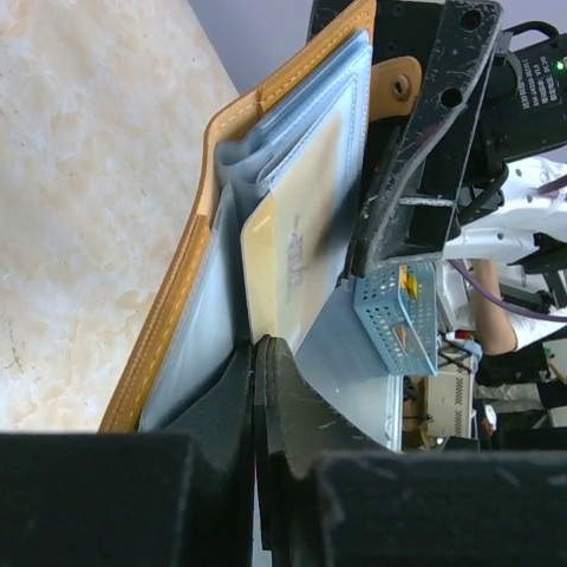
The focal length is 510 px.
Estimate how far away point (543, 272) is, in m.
0.532
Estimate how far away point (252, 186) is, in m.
0.118
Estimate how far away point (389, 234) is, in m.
0.198
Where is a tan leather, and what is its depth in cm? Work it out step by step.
Location: (397, 73)
Opposite edges: (394, 115), (397, 58)
Span in pixels = √((397 - 394)² + (115 - 58)²) = 57 px
Actual span ≈ 2.3 cm
Depth = focal length × actual span / span in pixels = 510 × 2.3 / 57 = 20.6 cm
